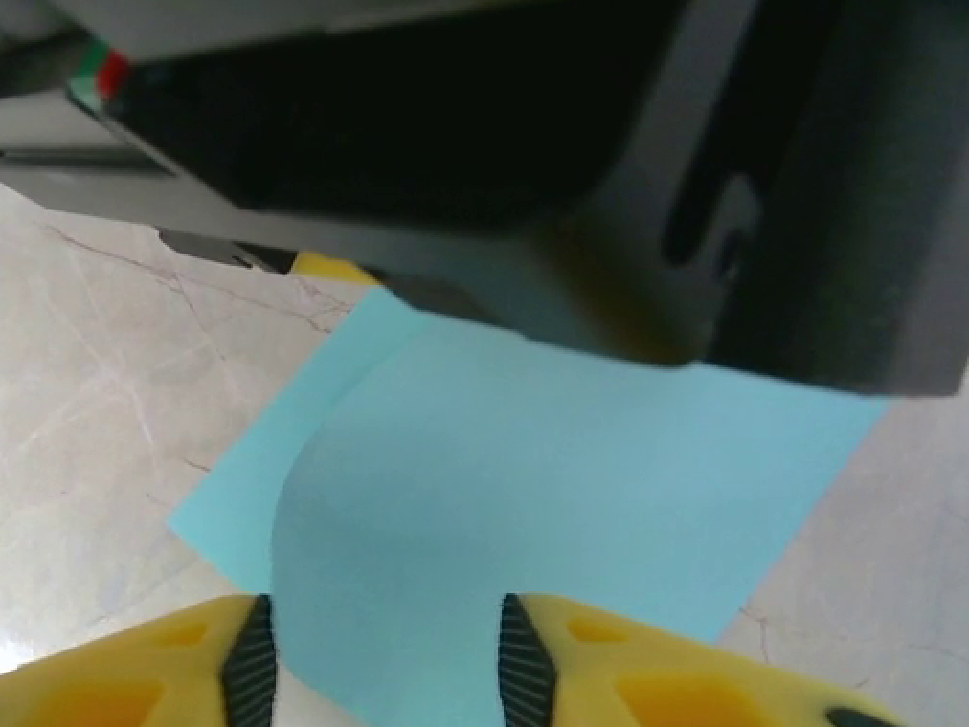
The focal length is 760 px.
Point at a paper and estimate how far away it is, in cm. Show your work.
Position in the image: (496, 462)
Opposite edges: (349, 328), (703, 638)
Size in pixels = sqrt((703 - 349)**2 + (638 - 328)**2) = 471 px
Physical size ~ 9.3 cm
Depth = focal length * physical size / size in pixels = 760 * 9.3 / 471 = 15.0 cm
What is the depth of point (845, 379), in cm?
4.1
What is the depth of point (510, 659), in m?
0.09
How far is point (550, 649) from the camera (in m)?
0.07
